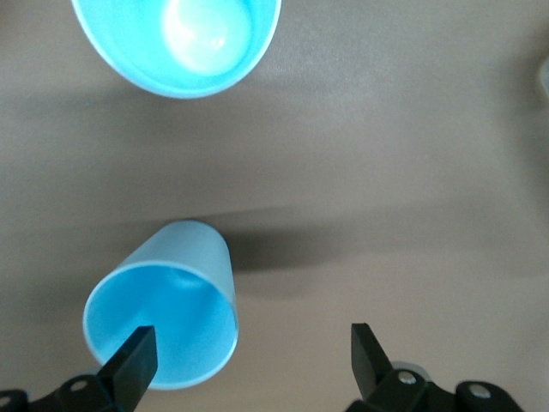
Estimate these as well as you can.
Question: How do I get my jaws over to the cup at (182, 49)? Need all three directions.
Answer: left: 46 mm, up: 150 mm, forward: 54 mm

